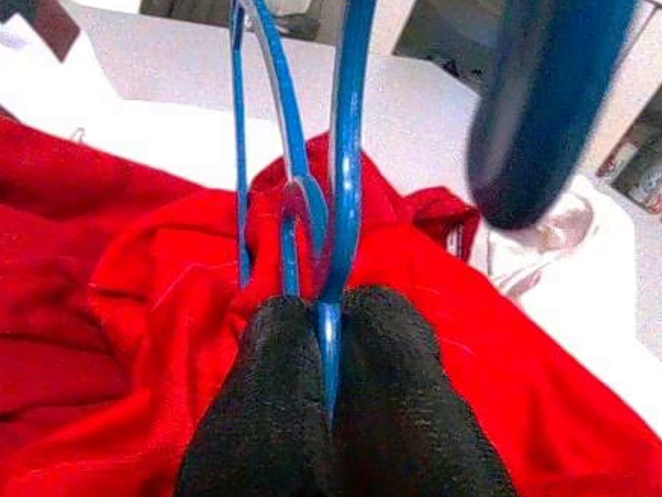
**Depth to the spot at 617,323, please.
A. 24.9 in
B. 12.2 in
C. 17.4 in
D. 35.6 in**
B

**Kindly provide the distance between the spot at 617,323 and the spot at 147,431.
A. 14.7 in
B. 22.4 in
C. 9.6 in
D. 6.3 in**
C

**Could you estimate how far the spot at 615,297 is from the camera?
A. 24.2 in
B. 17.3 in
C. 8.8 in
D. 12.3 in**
D

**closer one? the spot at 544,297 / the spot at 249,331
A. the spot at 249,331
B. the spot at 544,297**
A

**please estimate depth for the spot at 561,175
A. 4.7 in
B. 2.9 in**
B

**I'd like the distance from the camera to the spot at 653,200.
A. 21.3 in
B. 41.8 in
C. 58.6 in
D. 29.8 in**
B

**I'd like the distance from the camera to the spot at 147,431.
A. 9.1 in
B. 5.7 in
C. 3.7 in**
B

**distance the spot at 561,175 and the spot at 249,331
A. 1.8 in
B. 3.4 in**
A

